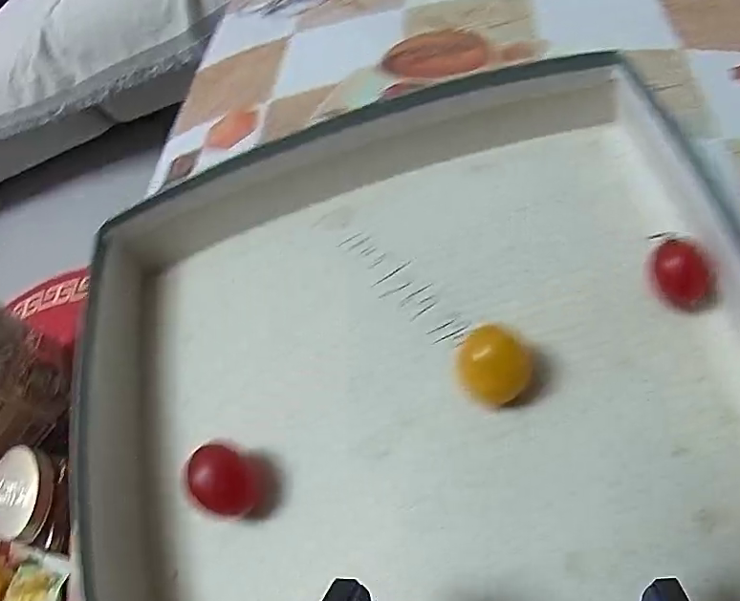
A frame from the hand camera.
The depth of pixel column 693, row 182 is 6.3 inches.
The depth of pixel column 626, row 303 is 6.7 inches.
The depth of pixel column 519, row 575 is 5.4 inches.
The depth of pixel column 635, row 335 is 6.5 inches.
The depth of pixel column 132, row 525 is 6.9 inches.
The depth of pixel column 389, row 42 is 11.3 inches.
